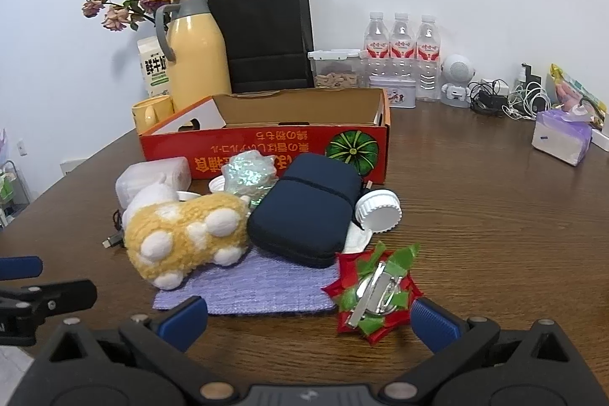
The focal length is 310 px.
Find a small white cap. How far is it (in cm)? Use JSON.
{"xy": [378, 212], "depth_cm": 26.1}
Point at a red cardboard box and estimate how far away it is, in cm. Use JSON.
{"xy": [355, 133], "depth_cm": 32.2}
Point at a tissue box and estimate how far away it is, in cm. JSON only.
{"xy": [560, 138], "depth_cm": 39.4}
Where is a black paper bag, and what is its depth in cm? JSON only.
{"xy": [263, 20], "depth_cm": 60.8}
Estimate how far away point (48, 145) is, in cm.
107.3
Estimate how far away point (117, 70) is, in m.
0.831
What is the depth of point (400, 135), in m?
0.497
